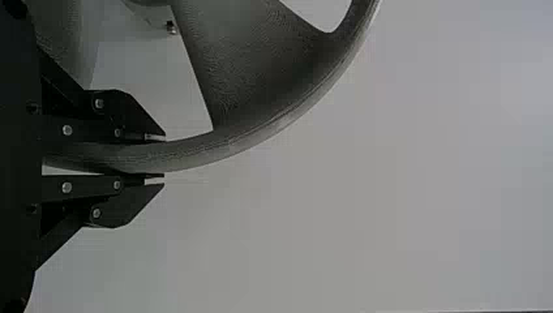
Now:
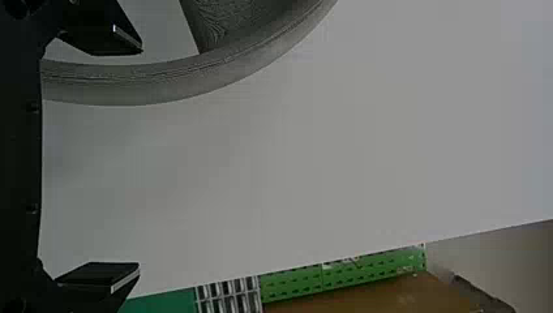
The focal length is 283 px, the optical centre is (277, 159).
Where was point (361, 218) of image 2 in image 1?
[299, 283]
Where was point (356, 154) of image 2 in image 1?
[303, 225]
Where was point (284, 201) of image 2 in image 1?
[233, 255]
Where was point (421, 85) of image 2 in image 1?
[369, 175]
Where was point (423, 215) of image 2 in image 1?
[355, 290]
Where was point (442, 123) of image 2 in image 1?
[383, 210]
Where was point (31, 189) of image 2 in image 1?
on the gripper
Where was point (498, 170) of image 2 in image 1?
[428, 259]
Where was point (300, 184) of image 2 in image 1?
[249, 243]
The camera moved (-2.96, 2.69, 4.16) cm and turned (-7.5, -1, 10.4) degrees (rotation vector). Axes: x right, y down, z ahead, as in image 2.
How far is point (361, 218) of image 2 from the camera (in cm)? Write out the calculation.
Same point in image 1: (299, 283)
Lens distortion: small
With the camera's turn undone = (299, 283) rotated by (7.5, 1, -10.4) degrees = (321, 235)
Disparity in x = 321 − 361 = -40 px
Pixels from centre = 321 − 277 = 44 px
Depth = (focal length × move right − pixels from centre × move ahead) ÷ disparity = (283 × (-2.96) − 44 × 4.16) ÷ (-40) = (-837.68 − 183.04) ÷ (-40) = -1020.72 ÷ (-40) = 25.5 cm
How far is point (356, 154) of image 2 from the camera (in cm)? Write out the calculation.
Same point in image 1: (303, 225)
Lens distortion: small
With the camera's turn undone = (303, 225) rotated by (7.5, 1, -10.4) degrees = (315, 181)
Disparity in x = 315 − 356 = -41 px
Pixels from centre = 315 − 277 = 38 px
Depth = (focal length × move right − pixels from centre × move ahead) ÷ disparity = (283 × (-2.96) − 38 × 4.16) ÷ (-41) = (-837.68 − 158.08) ÷ (-41) = -995.76 ÷ (-41) = 24.3 cm
